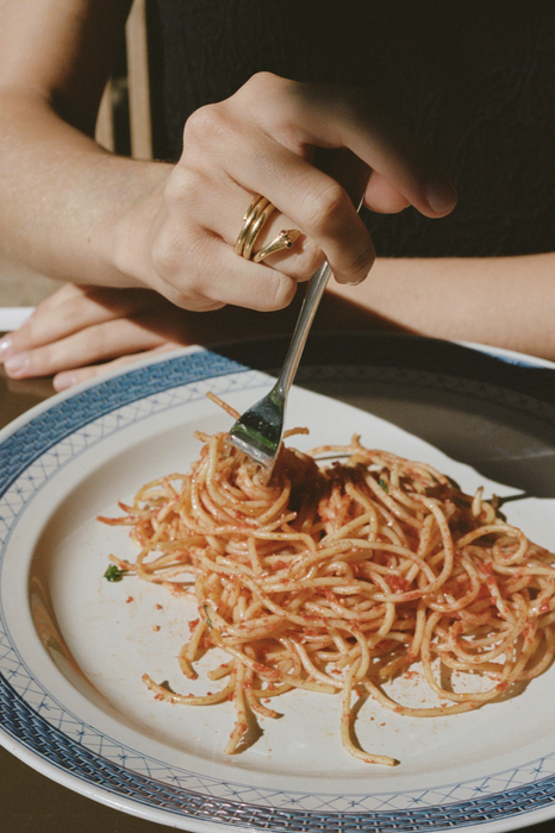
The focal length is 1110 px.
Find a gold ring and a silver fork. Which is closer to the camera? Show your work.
Gold ring: pixel (253, 225), depth ≈ 38.1 cm
Silver fork: pixel (274, 404), depth ≈ 42.9 cm
Compare the depths: 38.1 < 42.9
Closer: gold ring
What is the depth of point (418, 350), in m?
0.54
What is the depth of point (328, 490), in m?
0.47
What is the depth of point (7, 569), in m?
0.42
